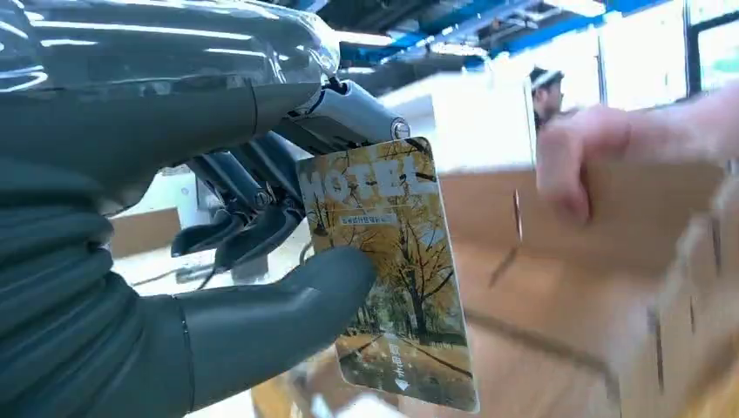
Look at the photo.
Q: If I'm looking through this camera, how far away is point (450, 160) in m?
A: roughly 0.475 metres
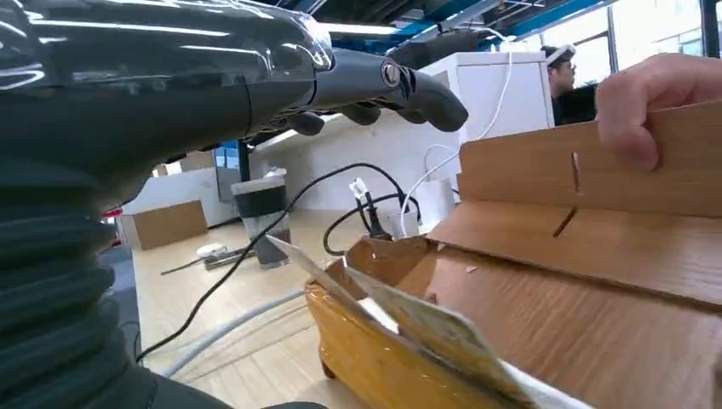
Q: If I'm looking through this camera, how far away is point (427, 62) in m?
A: roughly 0.506 metres
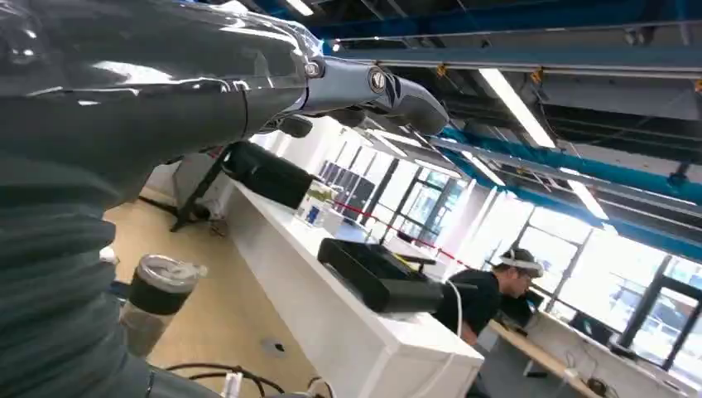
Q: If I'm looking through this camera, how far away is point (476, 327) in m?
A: roughly 1.757 metres
